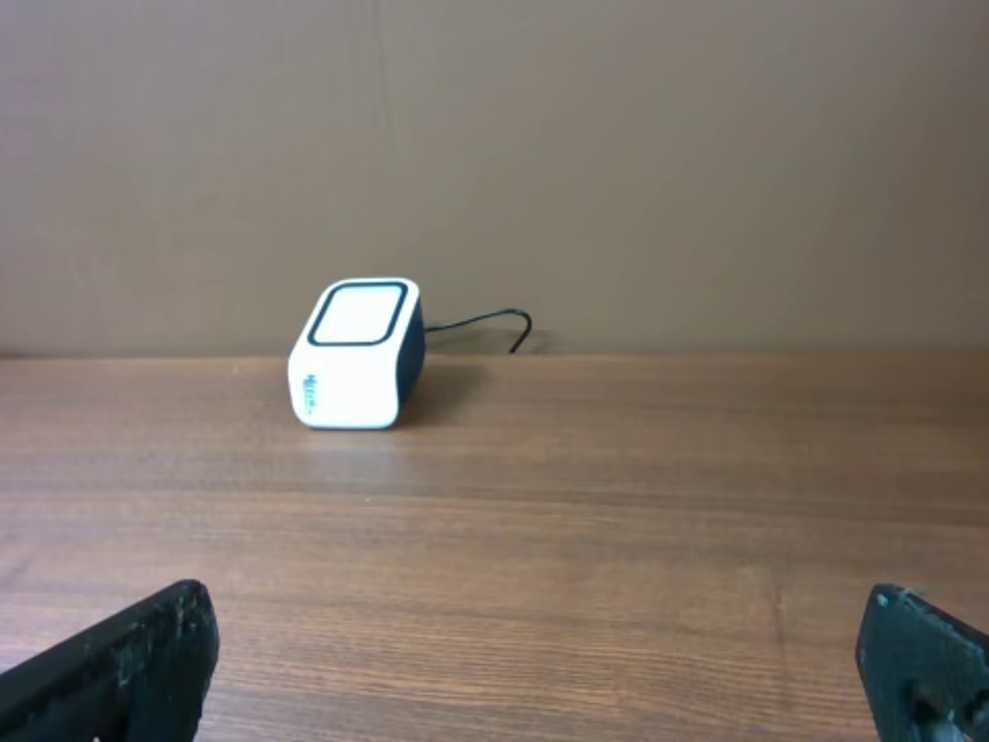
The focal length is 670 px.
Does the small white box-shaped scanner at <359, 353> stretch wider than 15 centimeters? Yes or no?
No
